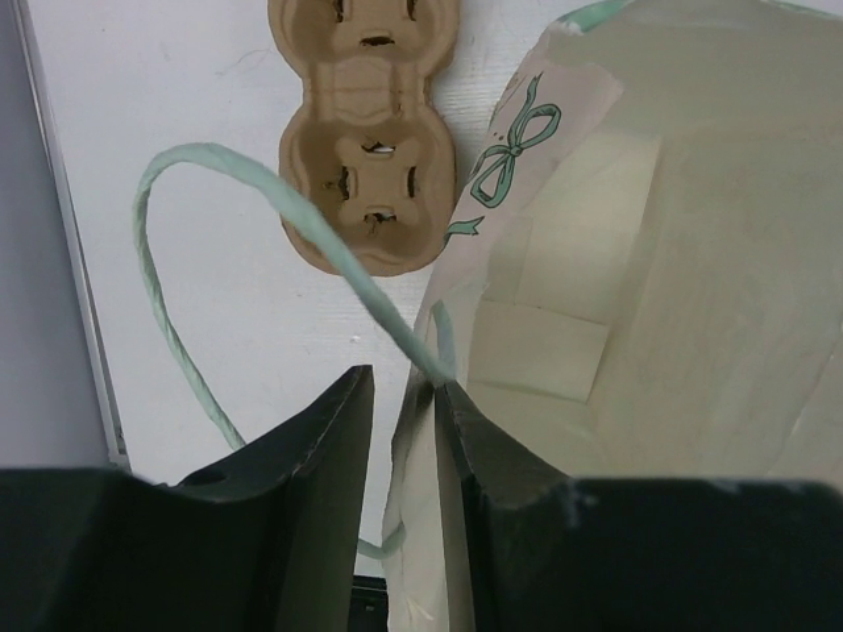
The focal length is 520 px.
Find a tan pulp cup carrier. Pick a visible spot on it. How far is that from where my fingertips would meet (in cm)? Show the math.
Where the fingertips would meet: at (401, 381), depth ~ 14.9 cm
Tan pulp cup carrier: at (366, 148), depth ~ 34.2 cm
Forward = object depth - fingertip depth = 34.2 - 14.9 = 19.3 cm
Right of the fingertips ~ -2.9 cm
Down from the fingertips ~ -13.2 cm
Distance = sqrt(forward**2 + right**2 + down**2) = sqrt(19.3**2 + (-2.9)**2 + (-13.2)**2) = 23.6 cm
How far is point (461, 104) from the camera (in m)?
0.35
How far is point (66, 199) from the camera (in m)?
0.42
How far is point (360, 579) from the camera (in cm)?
49.4
